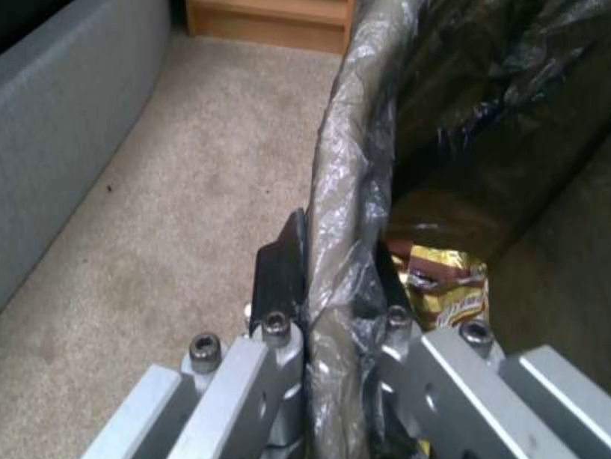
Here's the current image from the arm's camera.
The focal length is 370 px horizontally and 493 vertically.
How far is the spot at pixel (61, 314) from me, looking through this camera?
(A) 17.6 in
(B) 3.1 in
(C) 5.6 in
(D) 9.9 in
(A)
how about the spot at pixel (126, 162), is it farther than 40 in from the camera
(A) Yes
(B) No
(B)
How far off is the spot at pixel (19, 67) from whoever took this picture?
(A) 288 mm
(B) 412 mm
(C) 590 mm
(B)
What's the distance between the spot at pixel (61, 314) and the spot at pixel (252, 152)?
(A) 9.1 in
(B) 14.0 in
(B)
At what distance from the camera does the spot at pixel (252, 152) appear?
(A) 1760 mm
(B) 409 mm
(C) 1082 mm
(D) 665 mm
(D)
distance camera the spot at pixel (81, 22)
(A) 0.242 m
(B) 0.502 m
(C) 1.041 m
(B)
